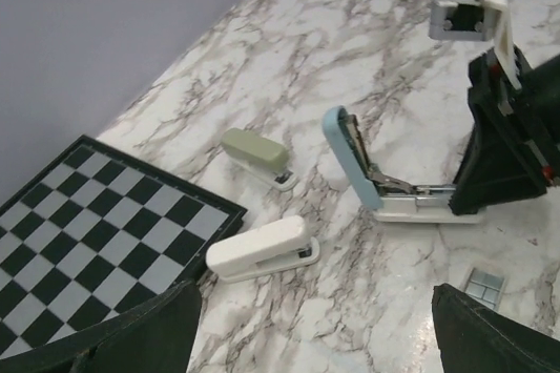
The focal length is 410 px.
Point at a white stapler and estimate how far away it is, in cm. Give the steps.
Pixel: (281, 246)
Endpoints: (207, 263), (312, 237)
Size in the image = sqrt((312 - 207)**2 + (263 - 237)**2) = 108 px
Real size ~ 10.3 cm
Distance = focal length * real size / size in the image = 410 * 10.3 / 108 = 39.1 cm
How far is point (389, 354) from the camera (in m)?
0.35
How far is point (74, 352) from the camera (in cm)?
8.5
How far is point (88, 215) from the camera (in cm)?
47.9
